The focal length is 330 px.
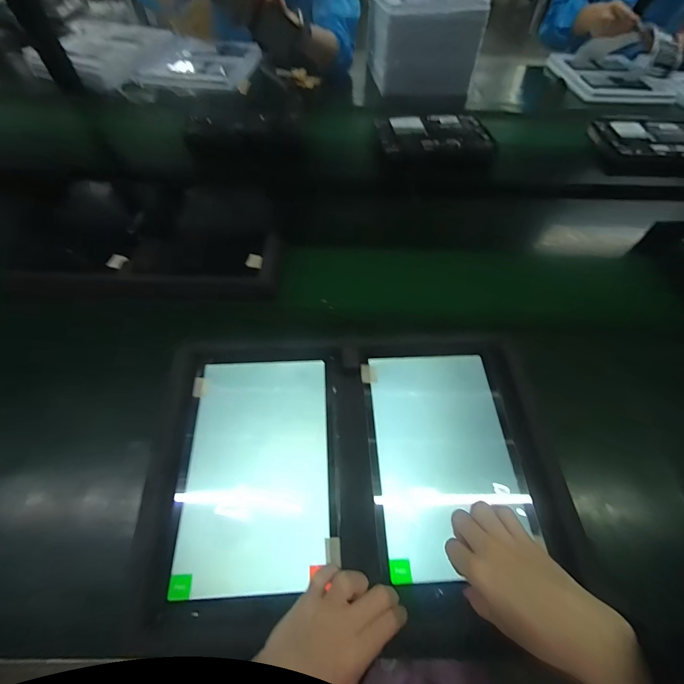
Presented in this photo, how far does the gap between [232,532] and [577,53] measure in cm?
146.0

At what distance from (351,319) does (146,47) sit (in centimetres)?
103.4

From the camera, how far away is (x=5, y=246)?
56.7cm

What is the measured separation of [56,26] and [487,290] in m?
1.595

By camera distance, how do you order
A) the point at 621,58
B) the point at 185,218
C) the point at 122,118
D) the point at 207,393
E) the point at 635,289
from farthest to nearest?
the point at 621,58
the point at 122,118
the point at 635,289
the point at 185,218
the point at 207,393

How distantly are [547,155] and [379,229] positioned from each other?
482 mm

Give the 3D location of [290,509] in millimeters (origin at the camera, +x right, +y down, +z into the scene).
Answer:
(-54, 175, 346)

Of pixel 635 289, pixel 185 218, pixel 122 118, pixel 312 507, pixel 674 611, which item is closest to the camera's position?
pixel 674 611

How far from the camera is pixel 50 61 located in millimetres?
757

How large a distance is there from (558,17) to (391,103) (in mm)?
656

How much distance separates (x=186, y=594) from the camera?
0.303 metres

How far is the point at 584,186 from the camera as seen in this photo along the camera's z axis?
29.87 inches

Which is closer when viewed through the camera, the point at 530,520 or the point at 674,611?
the point at 674,611

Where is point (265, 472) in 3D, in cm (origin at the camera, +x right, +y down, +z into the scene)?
(-8.4, 14.3, 36.4)

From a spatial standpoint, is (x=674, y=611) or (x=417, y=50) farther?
(x=417, y=50)

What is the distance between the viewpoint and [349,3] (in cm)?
87.7

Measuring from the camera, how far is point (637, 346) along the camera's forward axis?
596 millimetres

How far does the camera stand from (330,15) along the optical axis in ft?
2.867

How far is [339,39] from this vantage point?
2.905 ft

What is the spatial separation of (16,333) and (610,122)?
1.336 meters

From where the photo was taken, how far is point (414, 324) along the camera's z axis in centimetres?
56.7

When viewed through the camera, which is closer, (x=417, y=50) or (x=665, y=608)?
(x=665, y=608)

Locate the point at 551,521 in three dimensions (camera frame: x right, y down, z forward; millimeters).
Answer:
(209, 179, 331)
